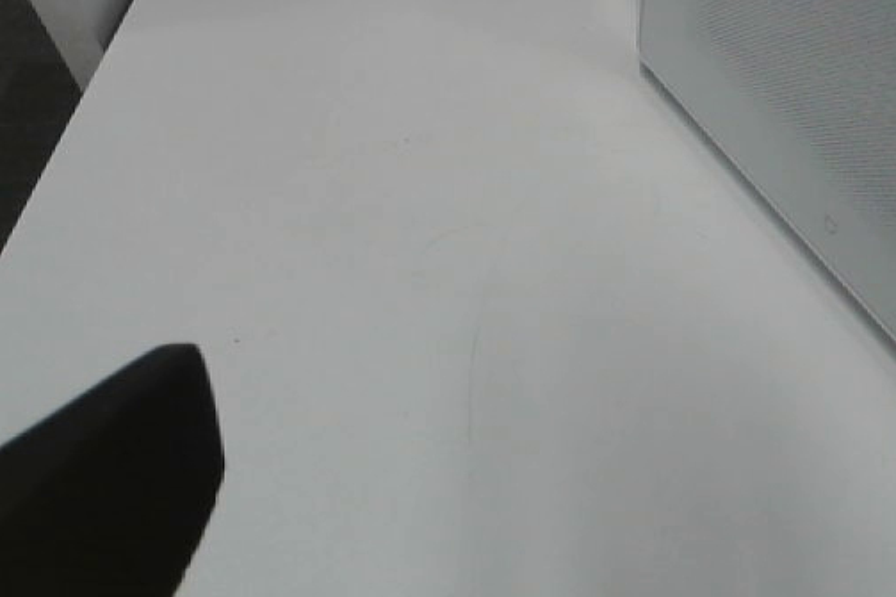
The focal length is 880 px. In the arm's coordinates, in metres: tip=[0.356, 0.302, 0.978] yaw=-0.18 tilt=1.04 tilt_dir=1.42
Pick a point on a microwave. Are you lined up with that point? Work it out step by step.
Microwave: at (889, 59)
Spot straight below the gripper: below the picture
Gap right in the picture ~ 0.126 m
Gap up in the picture ~ 0.219 m
Picture right, in the arm's axes = (cos(yaw), sin(yaw)) = (cos(-0.18), sin(-0.18)) = (0.984, -0.179)
Picture up, in the arm's axes = (-sin(yaw), cos(yaw)) = (0.179, 0.984)
Move = gap right * picture right + gap up * picture up = 0.126 * (0.984, -0.179) + 0.219 * (0.179, 0.984) = (0.163, 0.193) m
New position = tip + move = (0.356, 0.302) + (0.163, 0.193) = (0.519, 0.495) m
Distance to move = sqrt(0.163**2 + 0.193**2) = 0.253 m
Lined up (within 0.02 m)? 0.253 >= 0.02, so no
